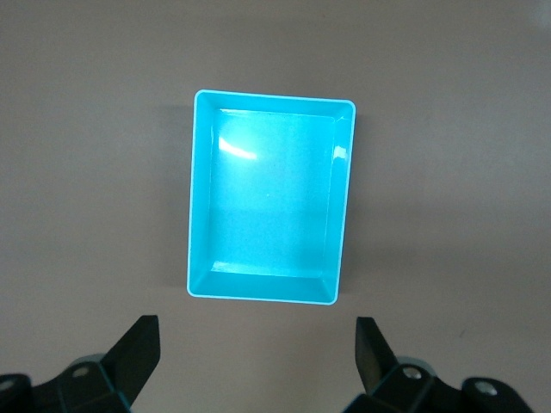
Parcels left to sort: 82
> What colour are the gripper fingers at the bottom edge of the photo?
Black
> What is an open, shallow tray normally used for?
Holding or storing small items
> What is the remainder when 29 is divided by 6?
5
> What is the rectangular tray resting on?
The tray is resting on a plain grey surface.
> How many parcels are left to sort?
82 parcels
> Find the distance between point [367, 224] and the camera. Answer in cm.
62.5 centimetres.
